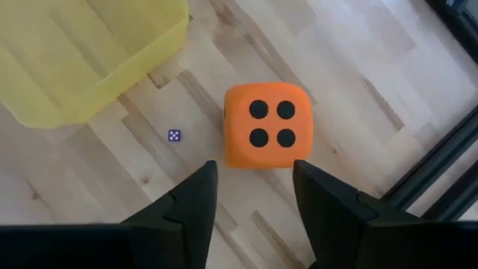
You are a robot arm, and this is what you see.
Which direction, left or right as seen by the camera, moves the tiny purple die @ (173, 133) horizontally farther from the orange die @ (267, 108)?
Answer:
left
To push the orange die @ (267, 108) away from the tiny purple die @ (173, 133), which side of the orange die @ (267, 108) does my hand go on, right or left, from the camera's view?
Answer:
left
